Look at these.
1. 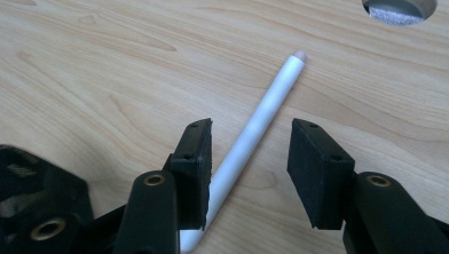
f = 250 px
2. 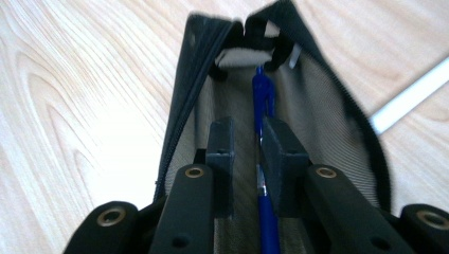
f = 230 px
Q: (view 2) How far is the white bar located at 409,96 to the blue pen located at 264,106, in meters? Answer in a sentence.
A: The blue pen located at 264,106 lies at a distance from the white bar located at 409,96 of about 0.106 m.
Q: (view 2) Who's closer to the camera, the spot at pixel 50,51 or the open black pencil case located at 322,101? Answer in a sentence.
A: Of the spot at pixel 50,51 and the open black pencil case located at 322,101, the lower depth value goes to the open black pencil case located at 322,101.
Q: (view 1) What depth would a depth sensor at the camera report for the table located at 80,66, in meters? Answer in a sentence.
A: From the look of it, the table located at 80,66 is 0.212 m from the camera.
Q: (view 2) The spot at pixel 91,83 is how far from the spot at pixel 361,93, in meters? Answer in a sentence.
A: The straight-line distance between the spot at pixel 361,93 and the spot at pixel 91,83 is 0.215 m.
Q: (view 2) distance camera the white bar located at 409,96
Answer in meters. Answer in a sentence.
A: The depth of the white bar located at 409,96 is 0.166 m.
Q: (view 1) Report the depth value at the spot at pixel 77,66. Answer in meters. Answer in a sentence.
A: The picture puts the spot at pixel 77,66 at a depth of 0.213 m.
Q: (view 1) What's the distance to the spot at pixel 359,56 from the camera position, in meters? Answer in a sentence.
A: From the lens, the spot at pixel 359,56 is about 0.172 m away.
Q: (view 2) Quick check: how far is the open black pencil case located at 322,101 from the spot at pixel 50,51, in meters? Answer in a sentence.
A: The real-world distance between the open black pencil case located at 322,101 and the spot at pixel 50,51 is approximately 0.239 m.
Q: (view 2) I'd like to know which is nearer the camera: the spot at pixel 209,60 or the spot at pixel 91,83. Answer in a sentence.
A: Checking the spot at pixel 209,60 against the spot at pixel 91,83, the one with less depth is the spot at pixel 209,60.
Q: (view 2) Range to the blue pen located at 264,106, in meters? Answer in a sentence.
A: Measured from the camera, the blue pen located at 264,106 is 0.169 m away.
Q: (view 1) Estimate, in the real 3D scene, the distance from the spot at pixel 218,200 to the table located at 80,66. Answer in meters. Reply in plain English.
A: Straight-line distance, the spot at pixel 218,200 to the table located at 80,66: 0.167 m.
